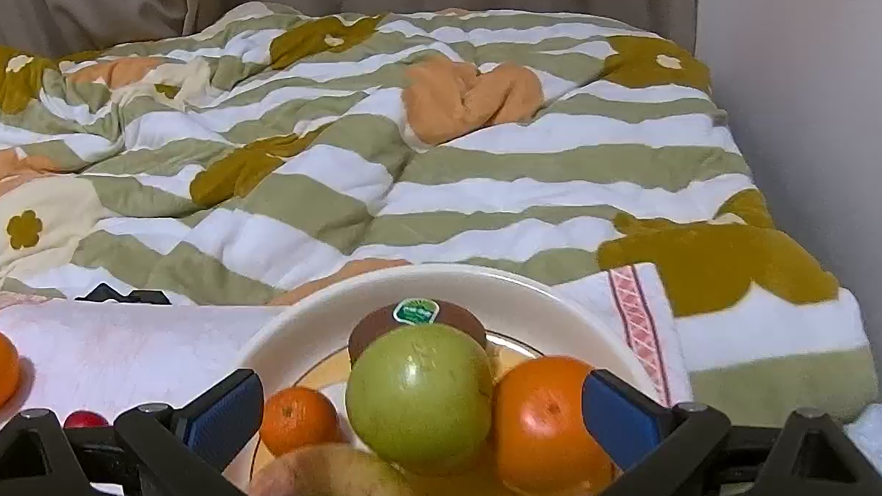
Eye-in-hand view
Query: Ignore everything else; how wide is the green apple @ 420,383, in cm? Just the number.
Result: 5.2
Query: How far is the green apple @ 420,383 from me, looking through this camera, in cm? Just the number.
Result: 18.1
